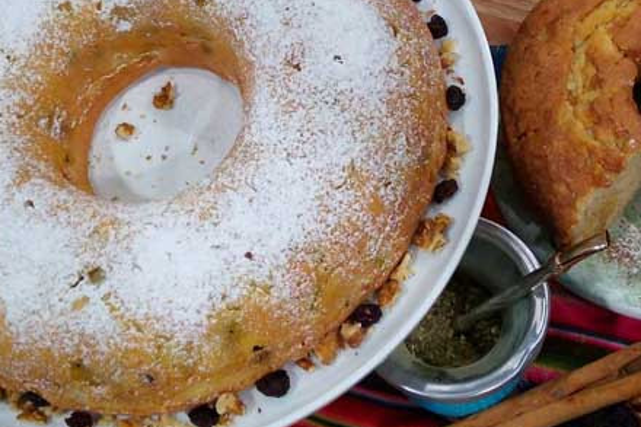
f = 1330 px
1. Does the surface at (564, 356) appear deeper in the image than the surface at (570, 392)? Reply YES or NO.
YES
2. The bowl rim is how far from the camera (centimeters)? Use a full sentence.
The bowl rim is at a depth of 58.8 centimeters.
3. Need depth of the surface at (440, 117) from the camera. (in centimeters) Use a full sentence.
The estimated depth of the surface at (440, 117) from the camera is 60.4 centimeters.
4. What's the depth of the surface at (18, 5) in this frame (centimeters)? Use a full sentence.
The camera's distance to the surface at (18, 5) comes out to 62.2 centimeters.
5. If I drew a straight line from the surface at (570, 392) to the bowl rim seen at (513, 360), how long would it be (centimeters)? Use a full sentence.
The straight-line distance between the surface at (570, 392) and the bowl rim seen at (513, 360) is 4.0 centimeters.
